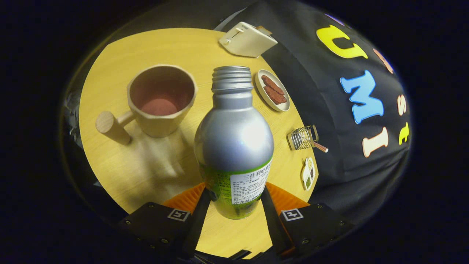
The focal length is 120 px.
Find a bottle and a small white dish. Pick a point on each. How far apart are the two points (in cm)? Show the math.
Bottle: pixel (233, 141), depth ~ 7.1 cm
Small white dish: pixel (282, 106), depth ~ 44.8 cm
Offset in the image plane ~ 23.3 cm
Depth offset = 44.8 - 7.1 = 37.7 cm
Total distance = sqrt(offset in the image plane**2 + depth offset**2) = sqrt(23.3**2 + 37.7**2) = 44.3 cm
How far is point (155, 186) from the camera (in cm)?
16.9
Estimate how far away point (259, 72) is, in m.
0.43
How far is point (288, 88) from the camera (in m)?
0.68
